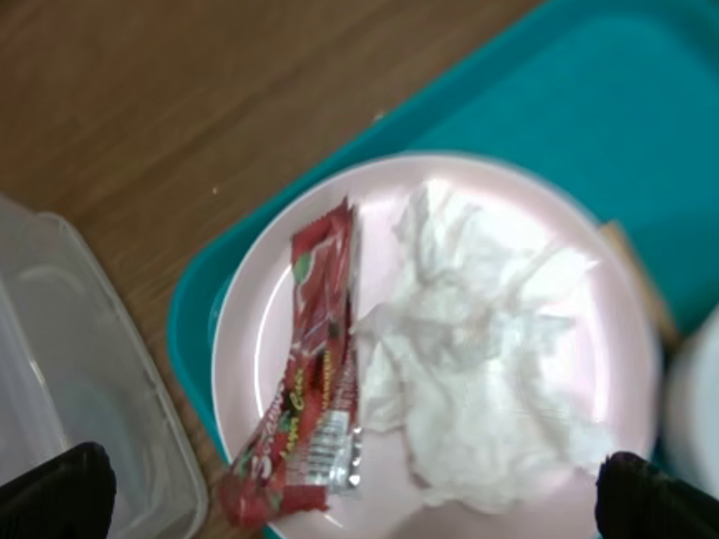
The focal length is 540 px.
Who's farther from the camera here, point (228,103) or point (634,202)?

point (228,103)

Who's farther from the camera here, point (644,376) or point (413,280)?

point (413,280)

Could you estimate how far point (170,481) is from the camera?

25.3 centimetres

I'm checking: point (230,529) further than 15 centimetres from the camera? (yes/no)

yes

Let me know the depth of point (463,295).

24.3 centimetres

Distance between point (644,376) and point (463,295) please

8.0 centimetres

